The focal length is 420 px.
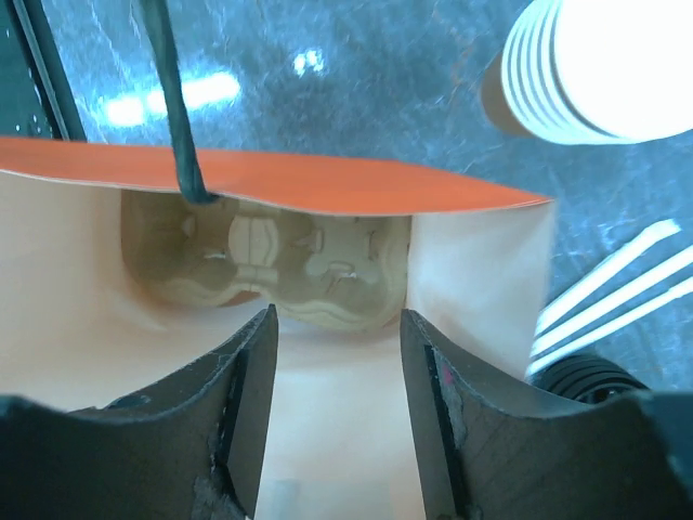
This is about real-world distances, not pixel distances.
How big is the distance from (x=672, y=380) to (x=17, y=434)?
485 millimetres

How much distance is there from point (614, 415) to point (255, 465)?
0.305 ft

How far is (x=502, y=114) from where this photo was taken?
27.8cm

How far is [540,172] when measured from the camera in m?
0.34

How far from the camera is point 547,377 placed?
360 mm

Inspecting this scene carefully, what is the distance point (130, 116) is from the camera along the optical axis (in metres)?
0.34

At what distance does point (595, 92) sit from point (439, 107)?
161mm

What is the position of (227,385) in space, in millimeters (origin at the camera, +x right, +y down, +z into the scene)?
(-25, 27, 91)

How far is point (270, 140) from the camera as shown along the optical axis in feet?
1.11

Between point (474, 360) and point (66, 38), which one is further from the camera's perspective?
point (66, 38)

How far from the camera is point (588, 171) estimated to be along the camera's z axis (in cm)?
34.3

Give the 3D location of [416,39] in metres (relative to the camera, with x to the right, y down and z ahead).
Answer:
(0.055, -0.170, 0.323)

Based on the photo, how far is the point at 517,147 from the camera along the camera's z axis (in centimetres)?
33.9

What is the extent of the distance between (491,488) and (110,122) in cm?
37.2

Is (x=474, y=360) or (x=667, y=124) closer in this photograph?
(x=474, y=360)

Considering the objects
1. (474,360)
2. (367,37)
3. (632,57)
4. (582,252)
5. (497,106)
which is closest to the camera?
(474,360)

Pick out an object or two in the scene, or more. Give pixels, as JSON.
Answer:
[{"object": "pulp carrier", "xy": [309, 272]}]

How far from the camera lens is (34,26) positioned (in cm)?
32.3
